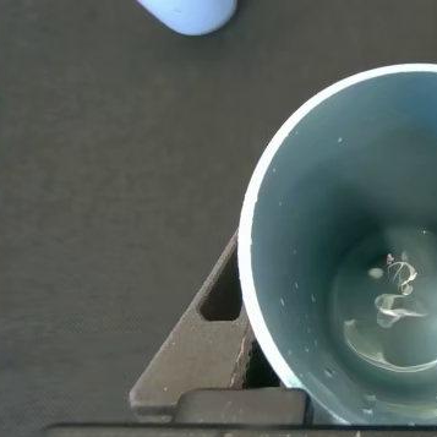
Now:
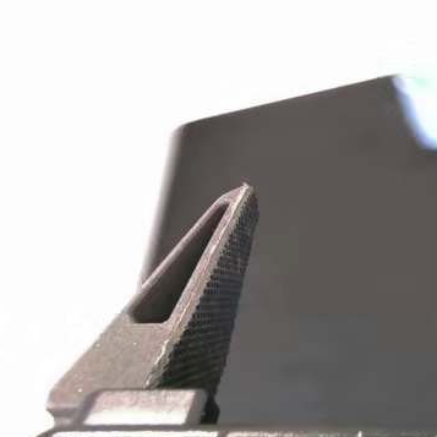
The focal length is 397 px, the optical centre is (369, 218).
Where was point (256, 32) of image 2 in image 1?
out of view
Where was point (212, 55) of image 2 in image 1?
out of view
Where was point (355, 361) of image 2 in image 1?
out of view
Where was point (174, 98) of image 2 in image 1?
out of view
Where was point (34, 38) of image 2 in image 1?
out of view
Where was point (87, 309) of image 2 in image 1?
out of view
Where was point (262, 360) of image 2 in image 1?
out of view
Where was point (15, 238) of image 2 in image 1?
out of view
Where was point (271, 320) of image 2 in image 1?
out of view
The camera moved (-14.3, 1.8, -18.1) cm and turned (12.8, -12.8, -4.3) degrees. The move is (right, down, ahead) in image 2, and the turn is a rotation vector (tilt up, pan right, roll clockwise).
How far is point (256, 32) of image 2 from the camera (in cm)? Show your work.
Same point in image 1: out of view, so can't triangulate
Estimated depth ≈ 53.4 cm
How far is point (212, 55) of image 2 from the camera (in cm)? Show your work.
Same point in image 1: out of view, so can't triangulate
Estimated depth ≈ 54.9 cm
